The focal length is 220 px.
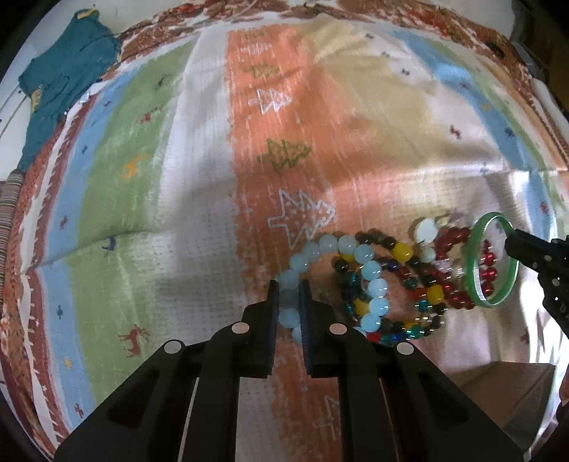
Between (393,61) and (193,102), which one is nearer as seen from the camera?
(193,102)

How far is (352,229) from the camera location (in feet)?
0.463

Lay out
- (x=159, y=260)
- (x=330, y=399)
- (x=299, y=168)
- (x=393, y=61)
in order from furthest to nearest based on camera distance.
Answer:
(x=393, y=61)
(x=299, y=168)
(x=159, y=260)
(x=330, y=399)

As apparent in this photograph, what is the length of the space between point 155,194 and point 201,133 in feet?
0.227

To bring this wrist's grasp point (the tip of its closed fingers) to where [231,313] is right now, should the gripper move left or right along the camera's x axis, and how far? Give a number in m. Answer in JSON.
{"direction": "left", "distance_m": 0.035}

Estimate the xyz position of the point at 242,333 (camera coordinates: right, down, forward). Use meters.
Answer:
(-0.017, 0.036, 0.073)

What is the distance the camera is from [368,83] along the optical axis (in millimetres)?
191

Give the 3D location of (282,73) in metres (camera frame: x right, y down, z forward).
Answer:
(-0.006, -0.184, 0.200)

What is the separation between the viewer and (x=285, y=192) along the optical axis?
0.451 feet

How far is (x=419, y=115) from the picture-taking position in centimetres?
17.3

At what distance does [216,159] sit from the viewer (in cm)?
16.5

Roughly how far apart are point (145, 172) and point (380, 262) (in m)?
0.205

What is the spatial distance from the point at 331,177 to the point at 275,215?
0.153ft

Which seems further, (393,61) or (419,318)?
(393,61)

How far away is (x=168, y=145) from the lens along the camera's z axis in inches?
6.73

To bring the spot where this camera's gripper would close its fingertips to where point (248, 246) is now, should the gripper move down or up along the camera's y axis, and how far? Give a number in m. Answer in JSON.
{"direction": "up", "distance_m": 0.027}

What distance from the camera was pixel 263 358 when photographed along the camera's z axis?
0.064 metres

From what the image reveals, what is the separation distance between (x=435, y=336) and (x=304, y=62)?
313 millimetres

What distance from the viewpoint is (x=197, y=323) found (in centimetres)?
12.2

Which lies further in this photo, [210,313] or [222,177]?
[222,177]

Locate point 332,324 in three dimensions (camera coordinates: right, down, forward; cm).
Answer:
(1.7, 3.5, 7.8)

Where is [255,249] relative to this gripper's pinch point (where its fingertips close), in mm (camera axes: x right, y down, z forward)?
(-21, -25, 6)

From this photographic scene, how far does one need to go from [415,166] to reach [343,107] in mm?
88

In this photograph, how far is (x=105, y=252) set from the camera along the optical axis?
0.427 ft

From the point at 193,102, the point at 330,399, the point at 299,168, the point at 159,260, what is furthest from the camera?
the point at 193,102

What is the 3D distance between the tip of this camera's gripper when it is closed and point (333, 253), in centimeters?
3.8

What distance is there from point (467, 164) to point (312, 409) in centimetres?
23.7
